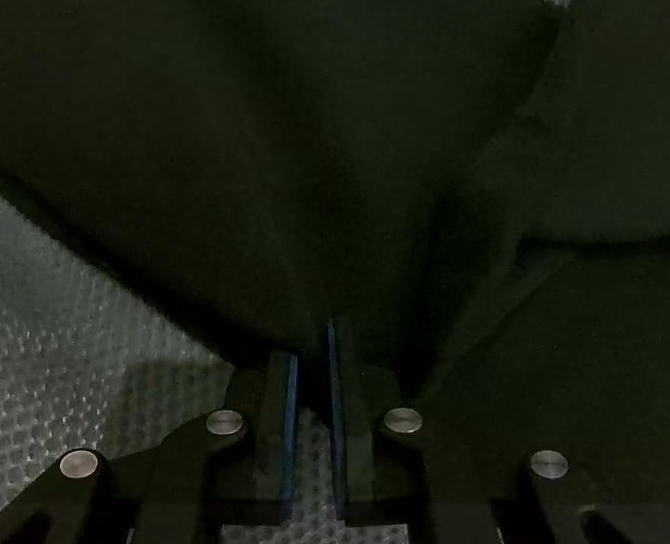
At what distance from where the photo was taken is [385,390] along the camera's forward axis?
10.3 centimetres

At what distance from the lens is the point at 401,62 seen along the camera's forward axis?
0.158m

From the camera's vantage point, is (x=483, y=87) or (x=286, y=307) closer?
(x=286, y=307)

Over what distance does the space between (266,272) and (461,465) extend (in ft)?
0.264

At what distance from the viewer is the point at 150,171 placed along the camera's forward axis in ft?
0.464

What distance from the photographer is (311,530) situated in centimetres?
12.9

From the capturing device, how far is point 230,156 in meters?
0.142

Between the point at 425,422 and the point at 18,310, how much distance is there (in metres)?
0.127

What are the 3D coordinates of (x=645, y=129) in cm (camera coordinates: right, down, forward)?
(12.8, -5.3, 15.7)

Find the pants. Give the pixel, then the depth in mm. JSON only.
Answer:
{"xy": [279, 85], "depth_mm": 152}

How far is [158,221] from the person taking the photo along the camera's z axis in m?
0.140

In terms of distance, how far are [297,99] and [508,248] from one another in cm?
8.3

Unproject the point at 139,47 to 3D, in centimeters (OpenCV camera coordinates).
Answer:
(-7.2, -8.1, 15.0)

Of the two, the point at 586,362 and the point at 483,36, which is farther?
the point at 483,36

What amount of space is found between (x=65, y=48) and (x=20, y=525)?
6.58 inches

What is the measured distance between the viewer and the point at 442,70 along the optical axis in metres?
0.159

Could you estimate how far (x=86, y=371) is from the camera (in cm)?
12.5
